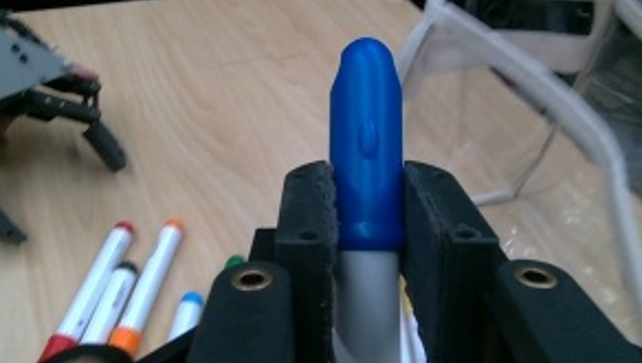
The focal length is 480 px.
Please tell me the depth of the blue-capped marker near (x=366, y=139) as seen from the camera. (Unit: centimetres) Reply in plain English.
9.8 cm or so.
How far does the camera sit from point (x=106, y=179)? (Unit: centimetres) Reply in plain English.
The camera is 38.6 cm from point (x=106, y=179).
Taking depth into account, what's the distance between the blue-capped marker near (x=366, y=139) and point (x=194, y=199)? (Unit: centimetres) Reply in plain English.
Close to 31.1 cm.
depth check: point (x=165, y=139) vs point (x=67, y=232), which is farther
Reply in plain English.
That would be point (x=165, y=139).
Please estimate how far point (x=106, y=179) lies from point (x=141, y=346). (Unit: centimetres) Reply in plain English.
About 14.7 cm, straight-line.
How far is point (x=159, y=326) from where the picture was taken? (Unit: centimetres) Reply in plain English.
About 31.3 cm from the camera.
